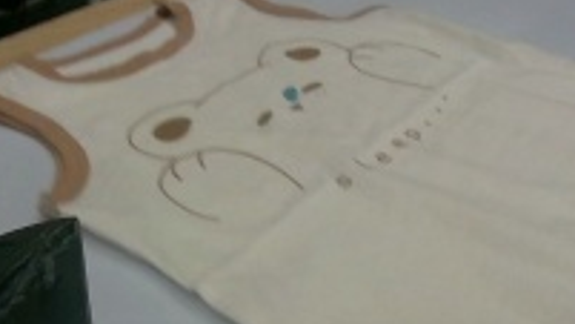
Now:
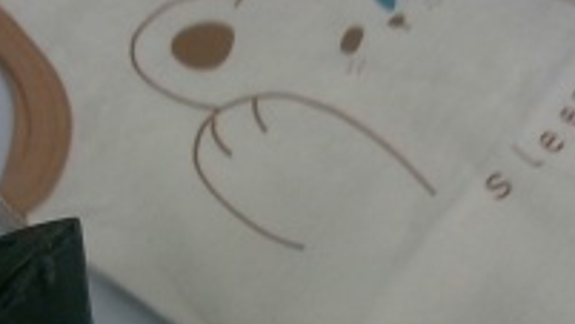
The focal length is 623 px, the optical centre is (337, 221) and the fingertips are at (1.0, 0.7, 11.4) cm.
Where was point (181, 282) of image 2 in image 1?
[143, 235]
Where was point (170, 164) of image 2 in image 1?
[144, 186]
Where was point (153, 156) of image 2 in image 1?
[135, 183]
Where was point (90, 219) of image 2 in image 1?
[94, 210]
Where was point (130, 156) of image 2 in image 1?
[121, 184]
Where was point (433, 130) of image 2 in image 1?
[307, 158]
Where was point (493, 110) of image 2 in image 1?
[348, 144]
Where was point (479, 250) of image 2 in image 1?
[324, 213]
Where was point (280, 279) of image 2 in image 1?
[201, 233]
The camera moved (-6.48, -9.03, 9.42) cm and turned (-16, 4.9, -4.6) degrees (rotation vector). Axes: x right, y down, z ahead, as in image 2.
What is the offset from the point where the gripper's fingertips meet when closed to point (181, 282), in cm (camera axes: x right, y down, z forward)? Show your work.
Same point in image 1: (143, 235)
Lens distortion: small
Without the rotation = (143, 235) rotated by (16, -4.9, 4.6) degrees = (81, 36)
Shift in y = 36 - 282 = -246 px
Pixels from centre = 36 - 221 = -185 px
Depth = (focal length * move down - pixels from centre * move ahead) / shift = (623 * (-9.03) - (-185) * 9.42) / (-246) = (-5625.69 - (-1742.7)) / (-246) = -3882.99 / (-246) = 15.8 cm
Right of the camera = (x - centre x) * depth / focal length = (181 - 337) * 15.8 / 623 = -4.0 cm
Down from the camera = (y - centre y) * depth / focal length = (282 - 221) * 15.8 / 623 = 1.5 cm
From the fingertips = (right, down, depth) - fingertips = (-4.0, 1.5, 15.8) - (1.0, 0.7, 11.4) = (-5.0, 0.8, 4.4) cm
Between the fingers? no
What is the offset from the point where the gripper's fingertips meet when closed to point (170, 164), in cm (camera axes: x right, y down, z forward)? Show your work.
Same point in image 1: (144, 186)
Lens distortion: small
Without the rotation = (144, 186) rotated by (16, -4.9, 4.6) degrees = (81, -20)
Shift in y = -20 - 164 = -184 px
Pixels from centre = -20 - 221 = -241 px
Depth = (focal length * move down - pixels from centre * move ahead) / shift = (623 * (-9.03) - (-241) * 9.42) / (-184) = (-5625.69 - (-2270.22)) / (-184) = -3355.47 / (-184) = 18.2 cm
Right of the camera = (x - centre x) * depth / focal length = (170 - 337) * 18.2 / 623 = -4.9 cm
Down from the camera = (y - centre y) * depth / focal length = (164 - 221) * 18.2 / 623 = -1.7 cm
From the fingertips = (right, down, depth) - fingertips = (-4.9, -1.7, 18.2) - (1.0, 0.7, 11.4) = (-5.9, -2.4, 6.8) cm
Between the fingers? no
